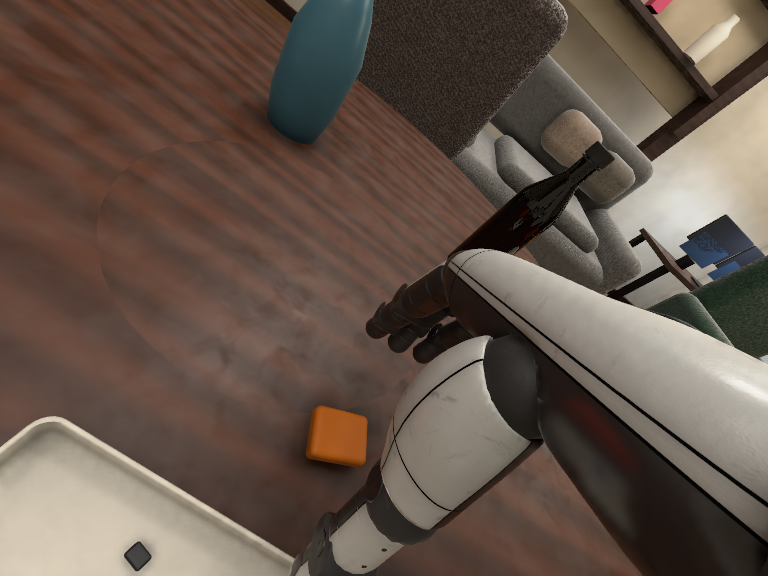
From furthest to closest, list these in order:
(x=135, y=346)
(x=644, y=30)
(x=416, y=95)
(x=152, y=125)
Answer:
(x=644, y=30) → (x=416, y=95) → (x=152, y=125) → (x=135, y=346)

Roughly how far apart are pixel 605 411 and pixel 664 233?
14.936ft

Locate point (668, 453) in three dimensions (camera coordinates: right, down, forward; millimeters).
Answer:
(53, 31, 61)

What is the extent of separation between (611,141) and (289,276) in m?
2.579

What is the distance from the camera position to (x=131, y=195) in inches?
11.65

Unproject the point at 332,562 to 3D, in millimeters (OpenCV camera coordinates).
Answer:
(-21, 112, 135)

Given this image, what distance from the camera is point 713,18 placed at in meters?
2.208

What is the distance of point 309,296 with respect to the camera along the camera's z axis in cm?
34.8

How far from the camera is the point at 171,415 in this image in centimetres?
22.2

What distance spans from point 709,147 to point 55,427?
4364mm

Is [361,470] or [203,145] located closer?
[361,470]

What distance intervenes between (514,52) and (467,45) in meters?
0.114

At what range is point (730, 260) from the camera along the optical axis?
2.784 metres

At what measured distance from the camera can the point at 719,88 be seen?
91.97 inches

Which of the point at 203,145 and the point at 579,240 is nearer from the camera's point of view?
the point at 203,145

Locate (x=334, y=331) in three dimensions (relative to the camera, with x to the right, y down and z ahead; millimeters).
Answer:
(-51, 45, 341)

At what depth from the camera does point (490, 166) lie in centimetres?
186.4

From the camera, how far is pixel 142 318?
24.5 centimetres

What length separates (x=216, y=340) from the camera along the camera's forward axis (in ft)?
0.876

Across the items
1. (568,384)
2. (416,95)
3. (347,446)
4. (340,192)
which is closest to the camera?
(568,384)

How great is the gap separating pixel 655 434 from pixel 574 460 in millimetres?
20

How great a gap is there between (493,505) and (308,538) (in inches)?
7.85

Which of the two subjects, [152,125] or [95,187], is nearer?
[95,187]
